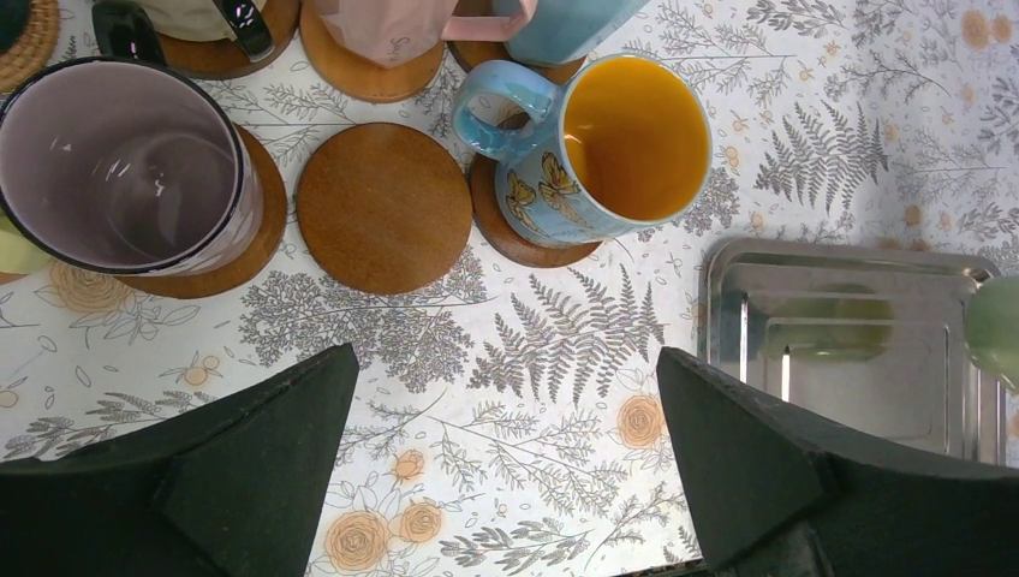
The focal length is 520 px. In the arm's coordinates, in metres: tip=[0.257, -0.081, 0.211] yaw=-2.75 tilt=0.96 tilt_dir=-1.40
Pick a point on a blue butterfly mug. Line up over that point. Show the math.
Blue butterfly mug: pixel (618, 144)
Going straight down, the gripper lands at: (415, 337)
Gap right in the image ≈ 0.118 m
Gap up in the image ≈ 0.122 m
Image right, in the arm's axes = (cos(yaw), sin(yaw)) = (cos(-2.75), sin(-2.75)) = (-0.924, -0.382)
Image up, in the arm's axes = (-sin(yaw), cos(yaw)) = (0.382, -0.924)
Move = gap right × image right + gap up × image up = 0.118 × (-0.924, -0.382) + 0.122 × (0.382, -0.924) = (-0.062, -0.158) m
Target = tip + move = (0.257, -0.081) + (-0.062, -0.158) = (0.195, -0.239) m
Distance to move = √((-0.062)² + (-0.158)²) = 0.170 m
Lined up before the move (within 0.02 m)? 0.170 ≥ 0.02, so no
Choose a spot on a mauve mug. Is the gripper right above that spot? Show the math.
Mauve mug: pixel (121, 168)
Going straight down, the gripper lands at: (415, 337)
Gap right in the image ≈ -0.163 m
Gap up in the image ≈ 0.091 m
Image right, in the arm's axes = (cos(yaw), sin(yaw)) = (cos(-2.75), sin(-2.75)) = (-0.924, -0.382)
Image up, in the arm's axes = (-sin(yaw), cos(yaw)) = (0.382, -0.924)
Move = gap right × image right + gap up × image up = -0.163 × (-0.924, -0.382) + 0.091 × (0.382, -0.924) = (0.185, -0.022) m
Target = tip + move = (0.257, -0.081) + (0.185, -0.022) = (0.442, -0.103) m
Distance to move = √(0.185² + (-0.022)²) = 0.186 m
Lined up (within 0.02 m)? 0.186 ≥ 0.02, so no
